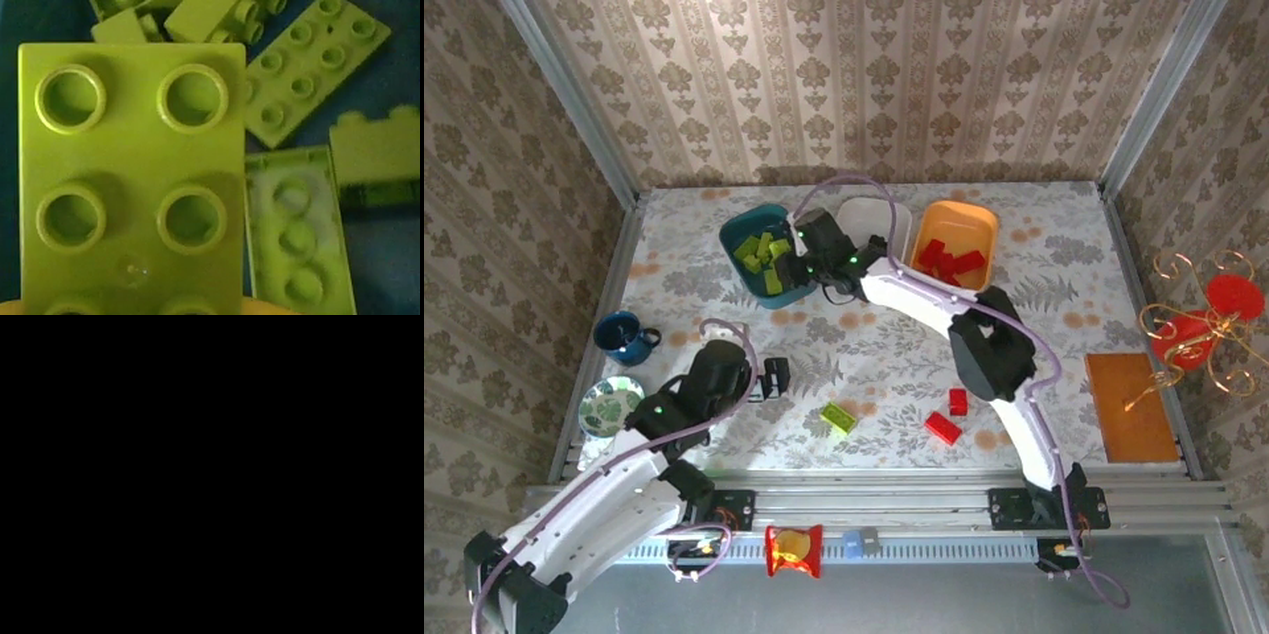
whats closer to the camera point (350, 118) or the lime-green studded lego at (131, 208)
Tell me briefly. Pretty sure it's the lime-green studded lego at (131, 208).
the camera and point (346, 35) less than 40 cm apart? yes
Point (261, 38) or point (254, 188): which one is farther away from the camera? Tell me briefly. The more distant is point (261, 38).
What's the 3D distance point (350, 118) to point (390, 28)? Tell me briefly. Roughly 5.7 cm.
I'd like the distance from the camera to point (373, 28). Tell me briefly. Close to 21.1 cm.
